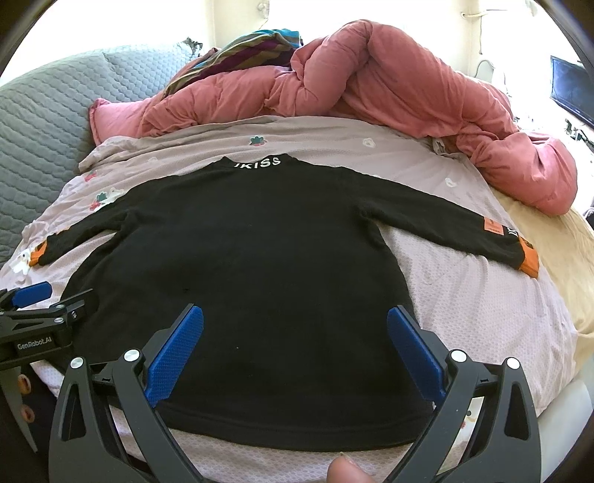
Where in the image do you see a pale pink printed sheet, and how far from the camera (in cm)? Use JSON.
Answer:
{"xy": [483, 305], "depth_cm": 18.9}

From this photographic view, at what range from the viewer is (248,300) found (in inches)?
8.44

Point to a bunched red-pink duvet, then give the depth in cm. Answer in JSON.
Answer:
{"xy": [390, 82], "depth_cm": 46.2}

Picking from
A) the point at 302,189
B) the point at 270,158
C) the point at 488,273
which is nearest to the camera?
the point at 488,273

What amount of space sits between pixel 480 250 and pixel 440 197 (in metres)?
0.140

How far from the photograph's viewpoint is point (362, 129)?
0.565 metres

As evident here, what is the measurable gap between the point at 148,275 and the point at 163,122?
583 millimetres

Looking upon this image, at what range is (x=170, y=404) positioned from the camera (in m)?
0.132

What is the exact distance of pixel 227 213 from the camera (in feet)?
1.069

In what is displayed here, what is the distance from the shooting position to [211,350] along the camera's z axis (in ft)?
0.564

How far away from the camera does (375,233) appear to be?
0.285m

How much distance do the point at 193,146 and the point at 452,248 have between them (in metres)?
0.635

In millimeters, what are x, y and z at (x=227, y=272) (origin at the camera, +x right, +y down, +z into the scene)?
(-75, 31, 242)

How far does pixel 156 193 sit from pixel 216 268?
25.7cm

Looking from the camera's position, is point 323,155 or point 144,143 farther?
point 144,143

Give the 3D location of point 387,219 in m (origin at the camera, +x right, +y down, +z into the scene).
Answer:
(0.128, -0.034, 0.297)

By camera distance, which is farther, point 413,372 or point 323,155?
point 323,155

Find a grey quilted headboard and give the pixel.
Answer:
[45, 123]

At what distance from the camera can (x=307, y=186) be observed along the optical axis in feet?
1.229

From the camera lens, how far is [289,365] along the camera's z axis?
16.5cm
